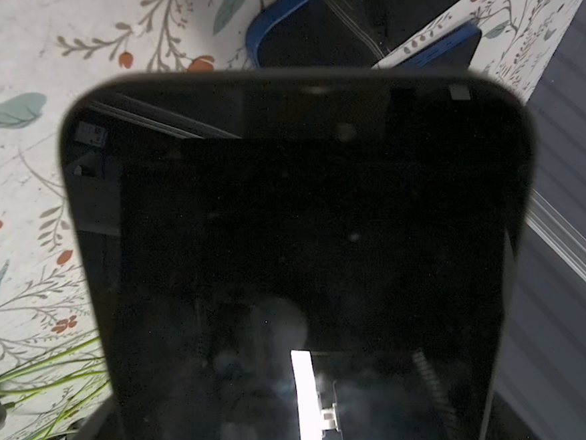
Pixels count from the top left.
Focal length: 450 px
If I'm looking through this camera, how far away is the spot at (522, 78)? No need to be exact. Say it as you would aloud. four hundred seventy-one millimetres
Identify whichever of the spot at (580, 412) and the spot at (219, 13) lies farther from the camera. the spot at (580, 412)
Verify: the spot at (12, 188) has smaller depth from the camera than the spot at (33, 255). yes
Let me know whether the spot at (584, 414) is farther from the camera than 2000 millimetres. no
